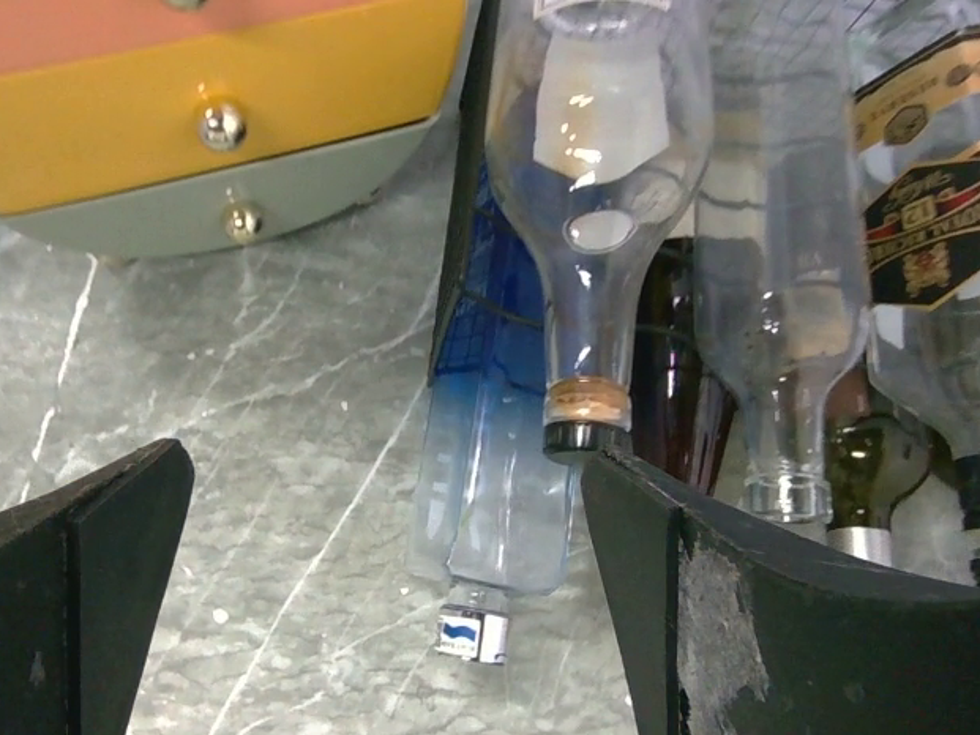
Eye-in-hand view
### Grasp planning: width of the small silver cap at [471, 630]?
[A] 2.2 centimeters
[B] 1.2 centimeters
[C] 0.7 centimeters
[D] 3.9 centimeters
A

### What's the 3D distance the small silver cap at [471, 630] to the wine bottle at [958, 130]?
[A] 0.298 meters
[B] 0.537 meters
A

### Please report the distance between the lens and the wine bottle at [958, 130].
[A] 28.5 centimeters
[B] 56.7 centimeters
A

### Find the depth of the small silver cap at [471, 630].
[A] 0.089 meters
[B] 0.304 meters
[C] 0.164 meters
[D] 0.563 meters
B

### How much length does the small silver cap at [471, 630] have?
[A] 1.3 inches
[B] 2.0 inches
A

